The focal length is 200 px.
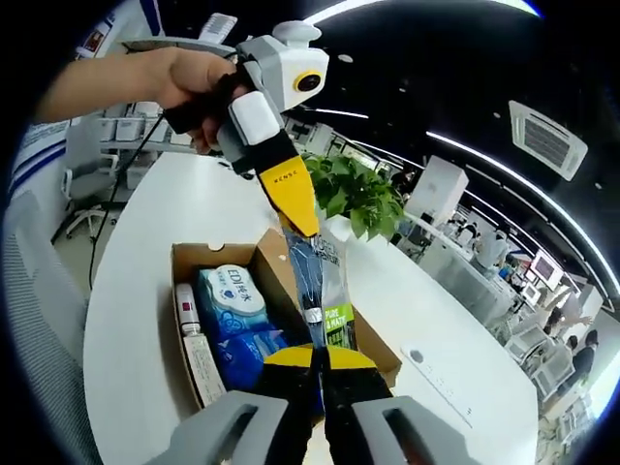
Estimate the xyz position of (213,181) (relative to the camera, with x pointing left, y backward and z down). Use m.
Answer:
(0.489, -0.812, -0.312)

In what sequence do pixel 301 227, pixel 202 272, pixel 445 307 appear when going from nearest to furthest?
1. pixel 301 227
2. pixel 202 272
3. pixel 445 307

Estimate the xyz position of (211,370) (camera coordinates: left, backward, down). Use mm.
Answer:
(110, -159, 123)

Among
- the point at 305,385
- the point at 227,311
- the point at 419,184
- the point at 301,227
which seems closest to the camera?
the point at 305,385

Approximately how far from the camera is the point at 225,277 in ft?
0.940

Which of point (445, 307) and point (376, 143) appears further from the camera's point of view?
point (376, 143)

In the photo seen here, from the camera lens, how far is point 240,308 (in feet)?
0.815

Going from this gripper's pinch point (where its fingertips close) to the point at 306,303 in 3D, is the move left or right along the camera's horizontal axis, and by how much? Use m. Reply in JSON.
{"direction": "left", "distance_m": 0.019}

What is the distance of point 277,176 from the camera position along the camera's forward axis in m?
0.107

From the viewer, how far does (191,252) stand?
275 millimetres

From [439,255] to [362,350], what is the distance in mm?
2921

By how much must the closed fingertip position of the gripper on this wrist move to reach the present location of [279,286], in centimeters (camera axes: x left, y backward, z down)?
(7.0, -16.5, -0.1)

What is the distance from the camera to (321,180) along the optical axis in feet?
1.951

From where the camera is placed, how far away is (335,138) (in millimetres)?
5710

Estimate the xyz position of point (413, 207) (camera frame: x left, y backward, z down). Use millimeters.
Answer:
(-2613, -5233, -1167)

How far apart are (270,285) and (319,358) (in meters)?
0.219

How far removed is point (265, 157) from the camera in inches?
4.08

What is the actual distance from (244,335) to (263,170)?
0.668ft

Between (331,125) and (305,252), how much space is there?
698.7 cm

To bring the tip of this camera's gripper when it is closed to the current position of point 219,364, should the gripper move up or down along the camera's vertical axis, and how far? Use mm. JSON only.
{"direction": "down", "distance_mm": 85}

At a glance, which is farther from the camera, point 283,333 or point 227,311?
point 283,333

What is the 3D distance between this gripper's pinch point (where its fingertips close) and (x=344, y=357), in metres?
0.039

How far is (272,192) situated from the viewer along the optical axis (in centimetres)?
10.9

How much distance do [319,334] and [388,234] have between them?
54.2 cm

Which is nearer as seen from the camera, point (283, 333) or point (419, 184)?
point (283, 333)

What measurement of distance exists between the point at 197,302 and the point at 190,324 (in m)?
0.054

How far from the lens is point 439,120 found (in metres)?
2.903
